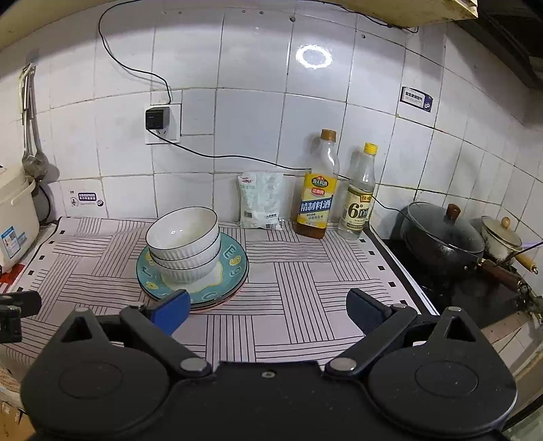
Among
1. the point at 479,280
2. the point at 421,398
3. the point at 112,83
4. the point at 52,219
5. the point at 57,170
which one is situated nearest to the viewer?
the point at 421,398

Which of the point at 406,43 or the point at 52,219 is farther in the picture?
the point at 52,219

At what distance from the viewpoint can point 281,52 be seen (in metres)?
0.446

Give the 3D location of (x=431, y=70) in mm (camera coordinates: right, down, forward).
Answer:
(463, -460, 480)

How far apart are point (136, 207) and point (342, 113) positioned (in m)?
0.581

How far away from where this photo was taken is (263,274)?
49.3 centimetres

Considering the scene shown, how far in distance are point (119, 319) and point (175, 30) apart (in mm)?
576

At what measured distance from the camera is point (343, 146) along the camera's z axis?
59.0cm

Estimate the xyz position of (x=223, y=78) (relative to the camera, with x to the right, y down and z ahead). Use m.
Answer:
(-0.095, -0.337, 0.466)

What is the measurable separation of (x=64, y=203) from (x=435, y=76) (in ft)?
3.706

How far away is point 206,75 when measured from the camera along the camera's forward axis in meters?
0.455

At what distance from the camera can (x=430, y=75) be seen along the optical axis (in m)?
0.490

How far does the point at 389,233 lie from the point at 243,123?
0.578 metres

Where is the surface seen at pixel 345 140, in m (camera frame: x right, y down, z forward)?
(0.198, -0.236, 0.581)

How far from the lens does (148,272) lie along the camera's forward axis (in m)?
0.407

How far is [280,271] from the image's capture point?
50.6 cm

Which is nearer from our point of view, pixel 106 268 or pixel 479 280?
pixel 106 268

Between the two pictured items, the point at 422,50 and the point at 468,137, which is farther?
the point at 468,137

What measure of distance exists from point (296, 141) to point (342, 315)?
1.321 feet

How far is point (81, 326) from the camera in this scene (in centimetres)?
6.9

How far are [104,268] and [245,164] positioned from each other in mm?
401

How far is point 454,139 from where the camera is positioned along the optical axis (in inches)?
23.80

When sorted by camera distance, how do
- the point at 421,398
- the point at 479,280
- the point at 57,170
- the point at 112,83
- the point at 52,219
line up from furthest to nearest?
1. the point at 479,280
2. the point at 52,219
3. the point at 57,170
4. the point at 112,83
5. the point at 421,398
